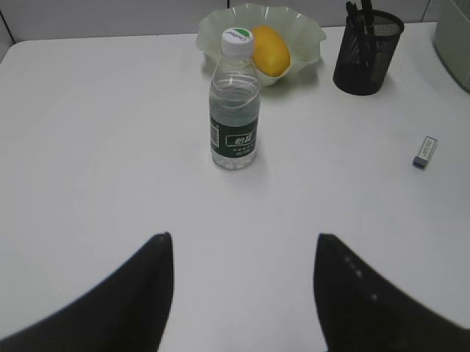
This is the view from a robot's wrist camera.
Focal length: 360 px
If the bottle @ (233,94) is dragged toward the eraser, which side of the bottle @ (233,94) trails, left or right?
left

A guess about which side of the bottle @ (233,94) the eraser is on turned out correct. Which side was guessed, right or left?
right

